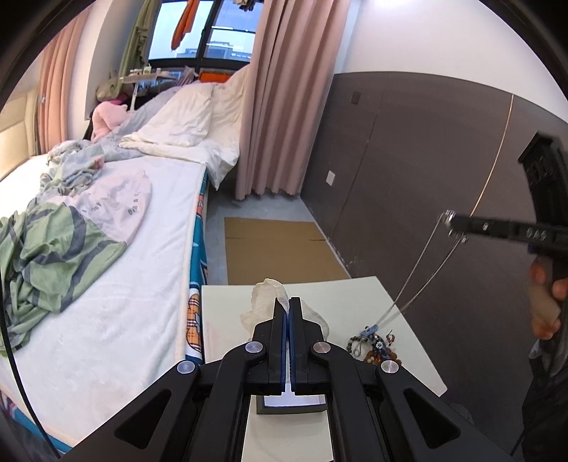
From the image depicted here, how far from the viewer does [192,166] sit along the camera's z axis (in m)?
0.94

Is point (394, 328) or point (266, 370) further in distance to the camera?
point (394, 328)

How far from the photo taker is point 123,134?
106.8cm

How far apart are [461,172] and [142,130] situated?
174.4 centimetres

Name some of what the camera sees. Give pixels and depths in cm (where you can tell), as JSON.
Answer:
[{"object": "small table", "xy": [341, 295], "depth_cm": 48.6}, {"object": "translucent pouch", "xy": [266, 299], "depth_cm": 13.5}, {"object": "silver chain", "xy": [418, 264]}, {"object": "white bed", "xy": [142, 284], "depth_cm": 36.8}]

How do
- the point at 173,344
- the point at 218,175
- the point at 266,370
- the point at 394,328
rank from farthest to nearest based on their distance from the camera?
the point at 218,175 → the point at 394,328 → the point at 173,344 → the point at 266,370

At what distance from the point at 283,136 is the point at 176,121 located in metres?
0.81

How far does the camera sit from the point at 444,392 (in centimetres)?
29.4

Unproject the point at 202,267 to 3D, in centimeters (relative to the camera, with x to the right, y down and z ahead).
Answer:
(-22.6, 5.5, 56.2)

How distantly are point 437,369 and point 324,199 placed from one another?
1332 mm

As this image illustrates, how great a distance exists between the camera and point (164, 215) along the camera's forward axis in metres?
0.57

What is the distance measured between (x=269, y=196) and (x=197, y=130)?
0.86 metres

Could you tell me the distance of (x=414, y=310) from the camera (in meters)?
0.80

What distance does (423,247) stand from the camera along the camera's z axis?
2.556 ft

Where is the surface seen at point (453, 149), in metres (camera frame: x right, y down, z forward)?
(0.650, -0.379, 0.598)

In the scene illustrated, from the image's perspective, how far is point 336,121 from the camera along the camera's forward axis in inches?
55.02

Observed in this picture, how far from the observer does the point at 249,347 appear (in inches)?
3.07

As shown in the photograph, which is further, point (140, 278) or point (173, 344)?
point (140, 278)
